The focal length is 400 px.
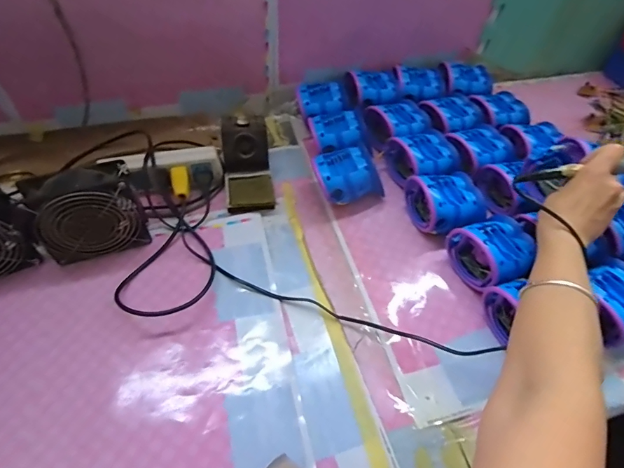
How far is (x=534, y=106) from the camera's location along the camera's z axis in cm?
81.4

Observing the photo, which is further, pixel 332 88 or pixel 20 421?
pixel 332 88

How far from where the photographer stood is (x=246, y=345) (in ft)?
1.520

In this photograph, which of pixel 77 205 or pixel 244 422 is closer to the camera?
pixel 244 422

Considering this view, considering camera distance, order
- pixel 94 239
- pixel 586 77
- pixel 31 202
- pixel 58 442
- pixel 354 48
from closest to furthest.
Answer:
pixel 58 442, pixel 31 202, pixel 94 239, pixel 354 48, pixel 586 77

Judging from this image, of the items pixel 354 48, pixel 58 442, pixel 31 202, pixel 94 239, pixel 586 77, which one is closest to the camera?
pixel 58 442

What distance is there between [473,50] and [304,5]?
350 millimetres

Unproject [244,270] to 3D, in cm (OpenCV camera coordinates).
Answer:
(-8.8, 4.7, 52.0)

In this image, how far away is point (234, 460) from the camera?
383mm

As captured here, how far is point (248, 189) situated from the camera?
59.7 cm

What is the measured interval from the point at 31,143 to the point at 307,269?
19.22 inches

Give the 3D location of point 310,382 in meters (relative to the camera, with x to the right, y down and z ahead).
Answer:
(-0.002, 0.161, 0.438)

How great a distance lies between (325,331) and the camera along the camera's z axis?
0.475 m

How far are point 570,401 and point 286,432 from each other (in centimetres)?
25.1

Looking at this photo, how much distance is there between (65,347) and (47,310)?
0.191 ft

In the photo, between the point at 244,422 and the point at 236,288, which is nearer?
the point at 244,422

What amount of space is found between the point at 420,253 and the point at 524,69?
1.730 ft

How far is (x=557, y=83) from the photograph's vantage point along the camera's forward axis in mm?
845

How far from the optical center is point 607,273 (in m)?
0.476

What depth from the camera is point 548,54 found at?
80.6 cm

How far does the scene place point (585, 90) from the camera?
2.722 feet

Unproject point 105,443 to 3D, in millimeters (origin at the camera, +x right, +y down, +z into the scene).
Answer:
(-202, 204, 388)

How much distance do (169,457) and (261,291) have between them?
0.201m
